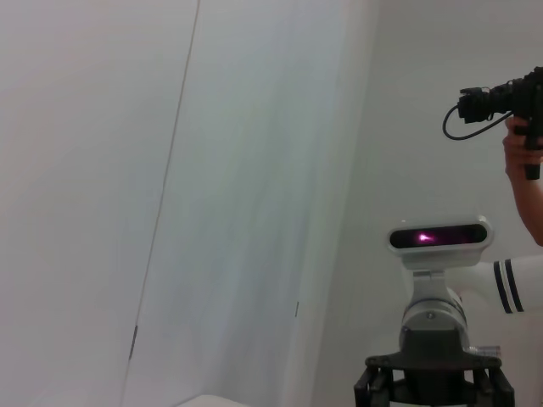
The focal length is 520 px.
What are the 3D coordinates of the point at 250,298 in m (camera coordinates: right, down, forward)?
(-0.031, 0.183, 1.023)

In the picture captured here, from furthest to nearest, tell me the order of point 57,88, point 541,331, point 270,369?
point 541,331 → point 270,369 → point 57,88

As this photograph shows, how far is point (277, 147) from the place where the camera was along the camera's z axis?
102.5 centimetres

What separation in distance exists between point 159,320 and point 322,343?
3.106 feet

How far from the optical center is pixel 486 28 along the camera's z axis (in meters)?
1.629

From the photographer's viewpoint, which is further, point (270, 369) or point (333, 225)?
point (333, 225)

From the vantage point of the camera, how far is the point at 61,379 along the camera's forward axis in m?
0.572

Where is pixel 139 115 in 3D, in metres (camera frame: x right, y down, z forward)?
(-0.151, -0.107, 0.617)

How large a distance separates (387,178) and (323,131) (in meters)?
0.423

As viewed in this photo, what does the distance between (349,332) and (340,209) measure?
1.227 ft

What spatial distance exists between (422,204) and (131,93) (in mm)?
1186

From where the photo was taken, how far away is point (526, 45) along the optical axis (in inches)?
62.88

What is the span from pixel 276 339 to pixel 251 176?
45.9 cm

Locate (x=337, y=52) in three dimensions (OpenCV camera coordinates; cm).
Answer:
(17.7, -38.6, 130.0)

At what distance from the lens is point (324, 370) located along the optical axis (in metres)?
1.565

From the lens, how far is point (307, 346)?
145.8cm

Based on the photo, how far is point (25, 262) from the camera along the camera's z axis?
0.499 m

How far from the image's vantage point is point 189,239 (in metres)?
0.767

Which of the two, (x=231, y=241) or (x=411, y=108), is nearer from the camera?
(x=231, y=241)

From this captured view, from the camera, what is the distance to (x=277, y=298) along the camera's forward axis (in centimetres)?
115.9

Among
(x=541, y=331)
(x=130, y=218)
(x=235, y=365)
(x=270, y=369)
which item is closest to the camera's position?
(x=130, y=218)

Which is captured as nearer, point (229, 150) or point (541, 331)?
point (229, 150)

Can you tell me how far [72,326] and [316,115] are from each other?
2.629ft
